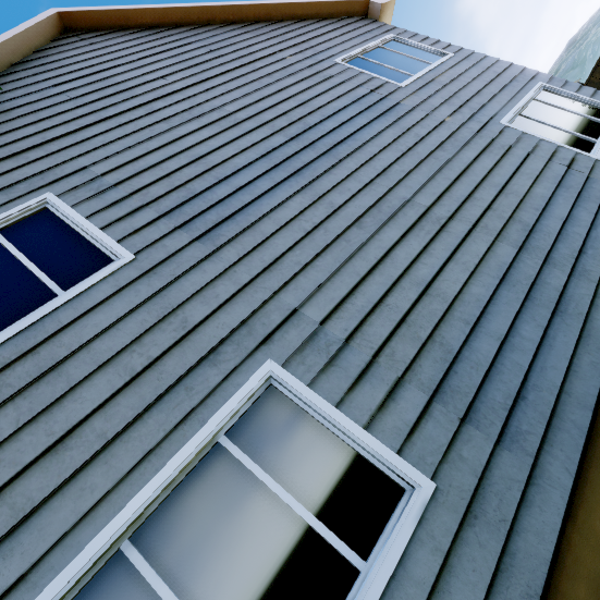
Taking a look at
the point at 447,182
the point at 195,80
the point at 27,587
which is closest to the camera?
the point at 27,587

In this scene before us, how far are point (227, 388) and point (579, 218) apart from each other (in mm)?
4179

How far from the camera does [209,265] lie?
10.5 feet

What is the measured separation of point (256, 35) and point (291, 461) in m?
7.45

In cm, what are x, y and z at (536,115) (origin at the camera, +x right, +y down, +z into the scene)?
(369, -286, 539)

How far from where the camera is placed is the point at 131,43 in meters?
6.17

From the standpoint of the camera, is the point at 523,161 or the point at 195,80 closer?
the point at 523,161

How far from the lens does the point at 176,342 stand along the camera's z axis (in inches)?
107

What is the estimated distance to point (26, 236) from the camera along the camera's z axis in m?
3.40

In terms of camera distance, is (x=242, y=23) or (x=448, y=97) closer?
(x=448, y=97)

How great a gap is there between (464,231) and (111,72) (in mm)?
5581

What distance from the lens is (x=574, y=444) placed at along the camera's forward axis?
7.55 ft

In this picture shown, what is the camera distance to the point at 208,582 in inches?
73.4

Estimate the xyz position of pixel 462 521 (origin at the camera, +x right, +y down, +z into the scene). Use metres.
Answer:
(0.98, 1.34, 2.02)

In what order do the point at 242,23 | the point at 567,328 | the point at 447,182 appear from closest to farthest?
the point at 567,328 < the point at 447,182 < the point at 242,23

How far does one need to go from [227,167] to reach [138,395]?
2783 millimetres

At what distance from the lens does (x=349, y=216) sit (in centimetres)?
368

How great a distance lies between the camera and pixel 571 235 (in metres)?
3.63

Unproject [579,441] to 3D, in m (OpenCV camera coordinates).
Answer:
(1.94, 0.98, 2.31)

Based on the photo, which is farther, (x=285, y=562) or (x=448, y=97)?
(x=448, y=97)

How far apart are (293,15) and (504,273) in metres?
7.14

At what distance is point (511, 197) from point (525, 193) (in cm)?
25

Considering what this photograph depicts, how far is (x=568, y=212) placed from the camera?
3.88 metres
